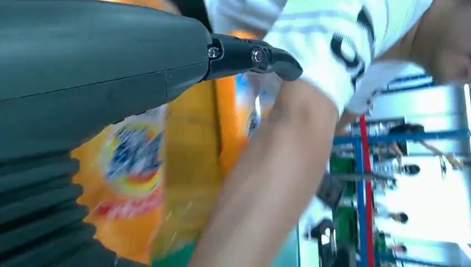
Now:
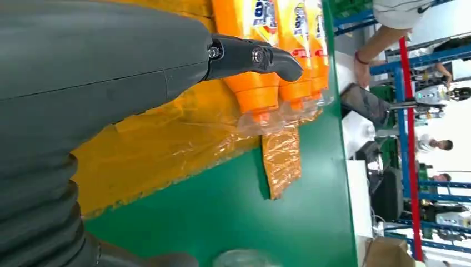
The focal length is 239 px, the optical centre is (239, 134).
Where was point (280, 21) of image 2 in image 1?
[236, 122]
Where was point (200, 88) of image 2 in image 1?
[144, 185]
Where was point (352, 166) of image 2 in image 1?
[305, 246]
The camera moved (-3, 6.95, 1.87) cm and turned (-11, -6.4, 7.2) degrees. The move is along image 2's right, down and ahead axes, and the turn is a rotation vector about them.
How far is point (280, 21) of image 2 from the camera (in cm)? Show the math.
Match in image 1: (236, 122)
Lens distortion: small
Without the rotation = (236, 122) rotated by (11, 6.4, -7.2) degrees = (259, 74)
Disparity in y = 74 - 21 = 53 px
Pixels from centre = 74 - 134 = -60 px
Depth = (focal length * move down - pixels from centre * move ahead) / disparity = (239 * 6.95 - (-60) * 1.87) / 53 = (1661.05 - (-112.2)) / 53 = 1773.25 / 53 = 33.5 cm
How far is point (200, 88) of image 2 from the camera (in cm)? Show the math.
Match in image 1: (144, 185)
Lens distortion: small
Without the rotation = (144, 185) rotated by (11, 6.4, -7.2) degrees = (180, 147)
Disparity in y = 147 - 88 = 59 px
Pixels from centre = 147 - 134 = 13 px
Depth = (focal length * move down - pixels from centre * move ahead) / disparity = (239 * 6.95 - 13 * 1.87) / 59 = (1661.05 - 24.31) / 59 = 1636.74 / 59 = 27.7 cm
